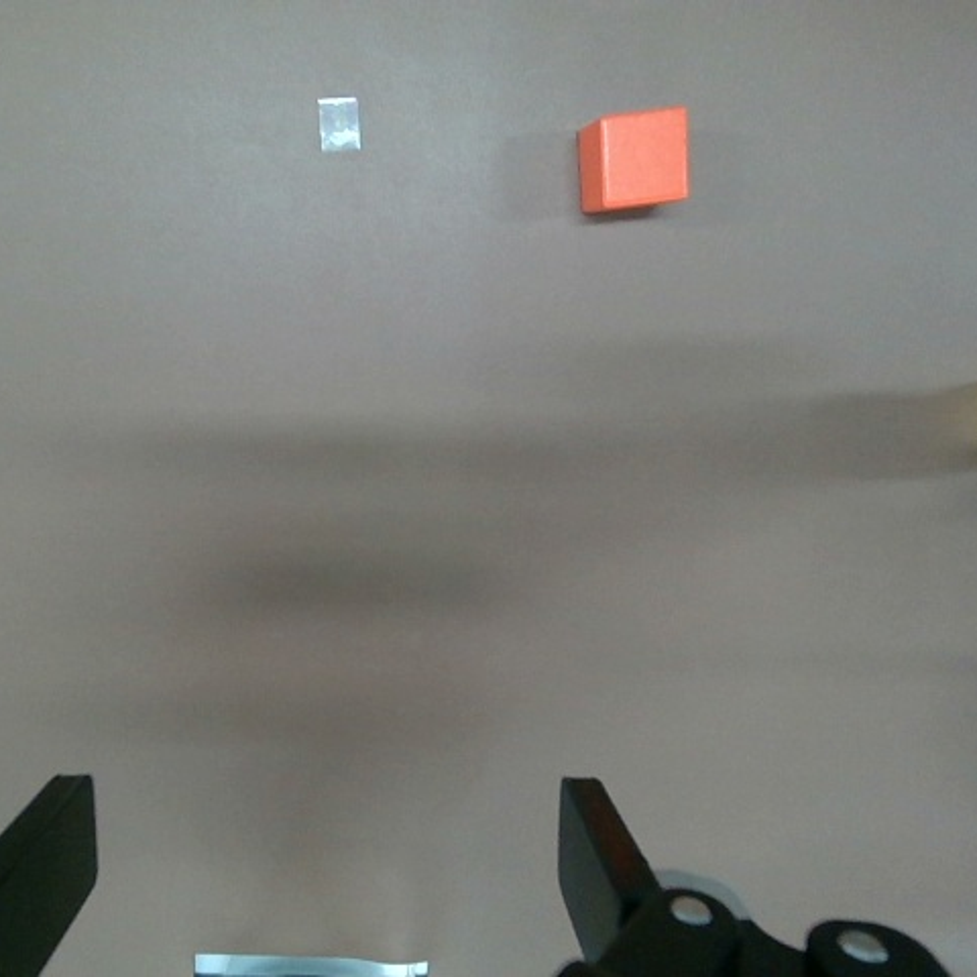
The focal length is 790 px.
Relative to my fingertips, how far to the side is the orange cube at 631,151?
right by 6.0in
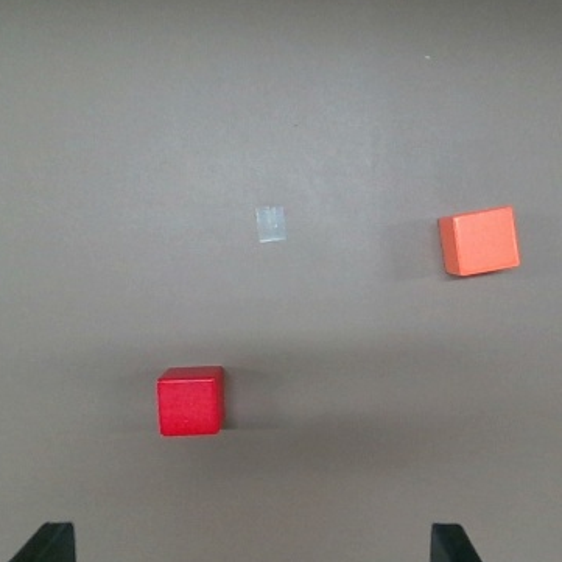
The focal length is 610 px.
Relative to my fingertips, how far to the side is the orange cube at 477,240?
right by 6.3in
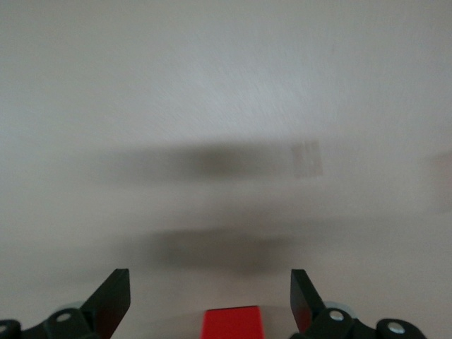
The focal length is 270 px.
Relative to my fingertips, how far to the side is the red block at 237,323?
right by 0.7in
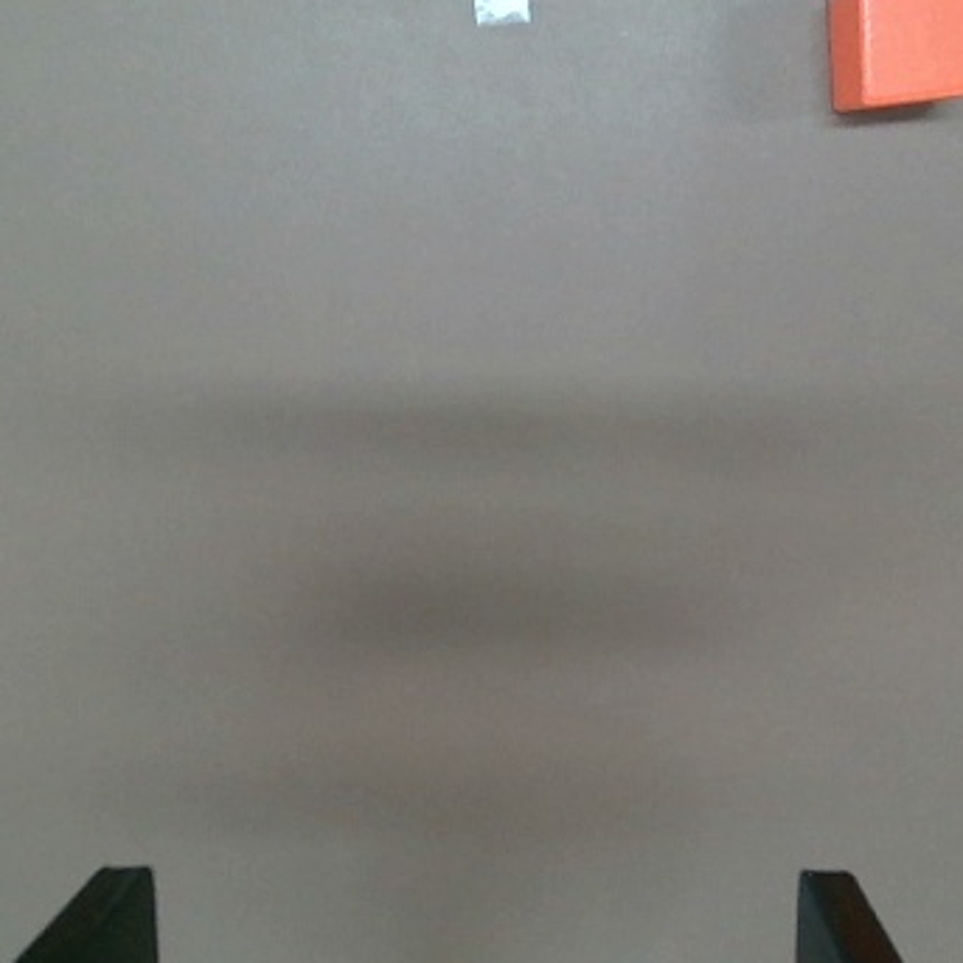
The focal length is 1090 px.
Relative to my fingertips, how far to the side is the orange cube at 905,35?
right by 6.2in
